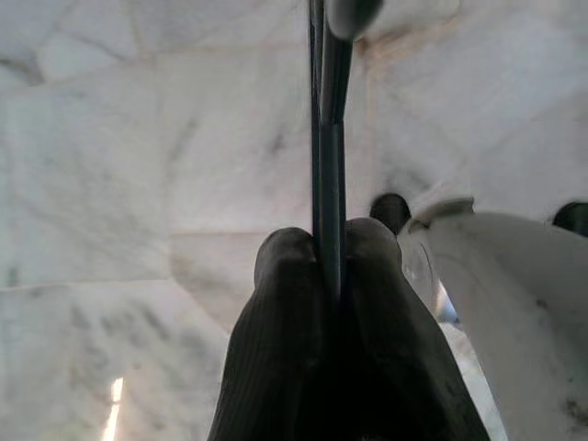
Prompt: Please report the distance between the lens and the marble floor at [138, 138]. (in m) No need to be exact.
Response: 0.67 metres

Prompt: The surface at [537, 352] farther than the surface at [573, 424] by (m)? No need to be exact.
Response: 0.02 metres

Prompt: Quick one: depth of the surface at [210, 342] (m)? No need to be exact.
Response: 0.70 metres

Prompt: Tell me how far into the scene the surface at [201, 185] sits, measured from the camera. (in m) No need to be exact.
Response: 0.66 metres

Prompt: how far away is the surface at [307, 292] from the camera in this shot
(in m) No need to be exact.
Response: 0.07 metres

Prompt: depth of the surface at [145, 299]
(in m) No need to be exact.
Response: 0.70 metres

